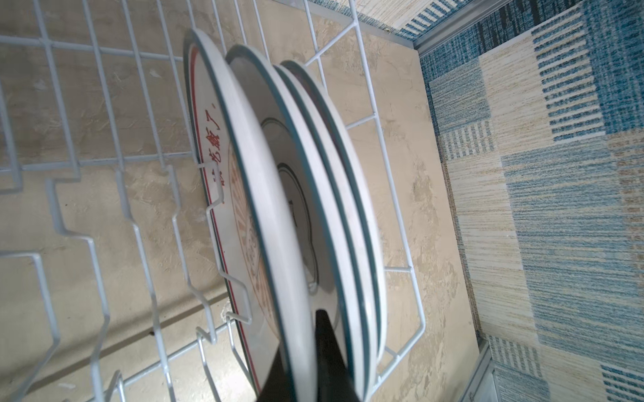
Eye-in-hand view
How far from the camera would you say the surface at column 104, row 18 is?
Answer:
Estimated at 17.8 cm.
How far from the camera would you say the surface at column 262, row 64 is?
Answer:
Around 7.3 cm.
Looking at this photo, what's the depth of the surface at column 322, row 219?
Answer:
Maybe 6.2 cm.
The surface at column 457, row 335 or the surface at column 112, row 175: which one is farther away from the camera?
Answer:
That's the surface at column 457, row 335.
please estimate depth for the surface at column 572, row 211
Answer:
It's about 46.2 cm away.
Looking at this photo, what's the depth of the surface at column 484, row 40?
Answer:
50.2 cm.
